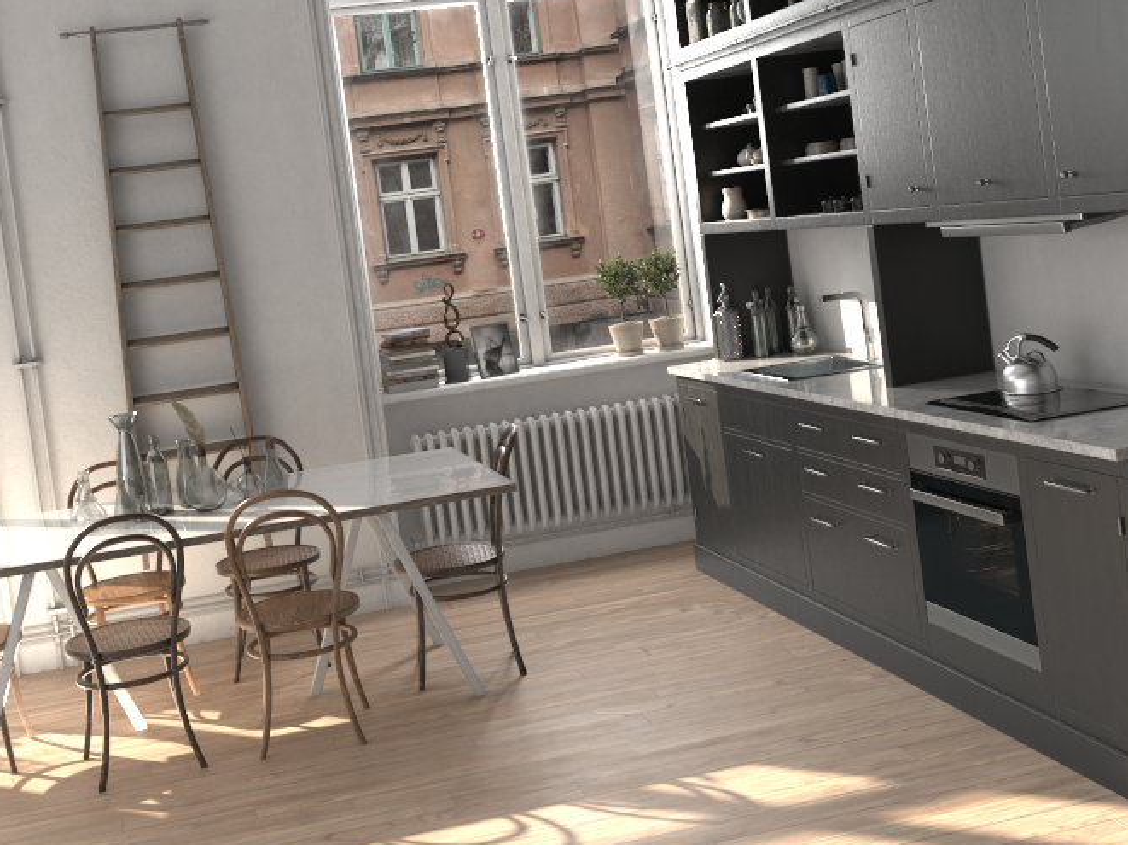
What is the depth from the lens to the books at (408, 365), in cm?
738.5
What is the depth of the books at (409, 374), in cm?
736.8
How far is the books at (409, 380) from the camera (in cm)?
736.9
